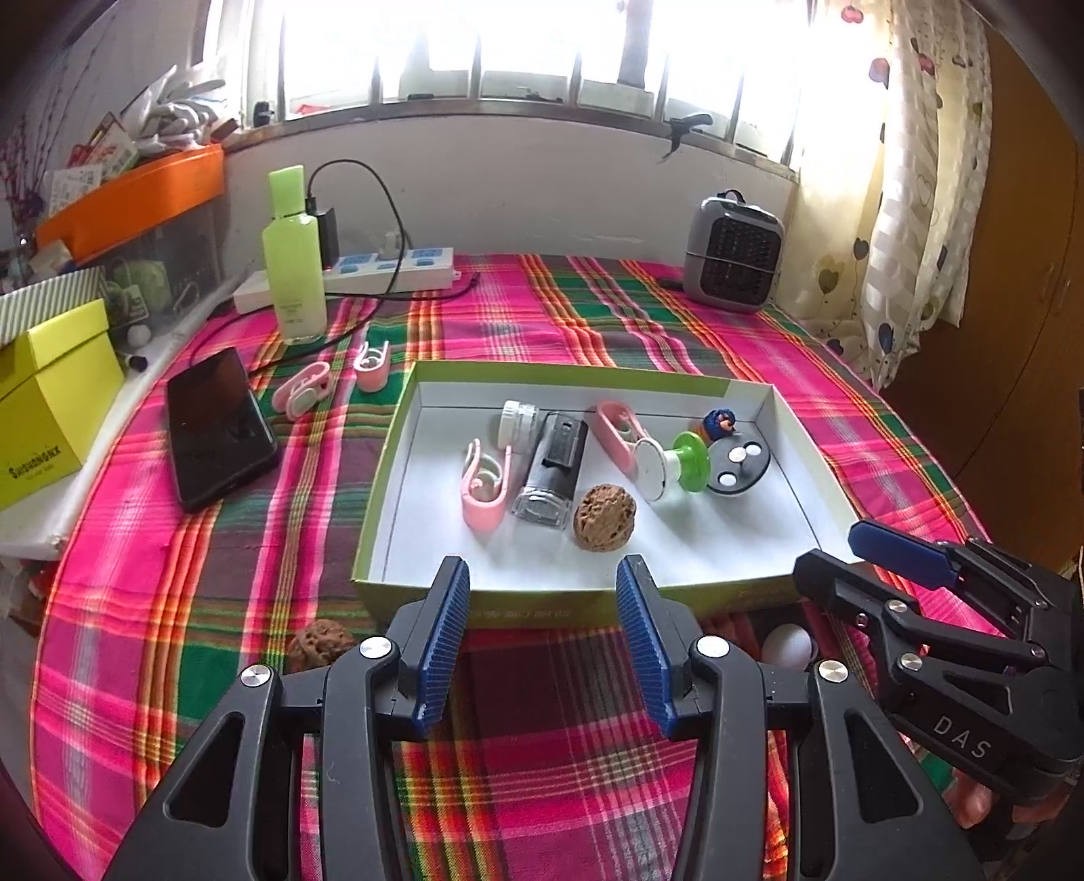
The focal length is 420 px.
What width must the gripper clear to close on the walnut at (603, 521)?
3 centimeters.

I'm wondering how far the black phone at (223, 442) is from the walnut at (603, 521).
23 centimeters.

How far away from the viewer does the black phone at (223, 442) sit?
21 centimeters.

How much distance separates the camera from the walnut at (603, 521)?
18 centimeters.

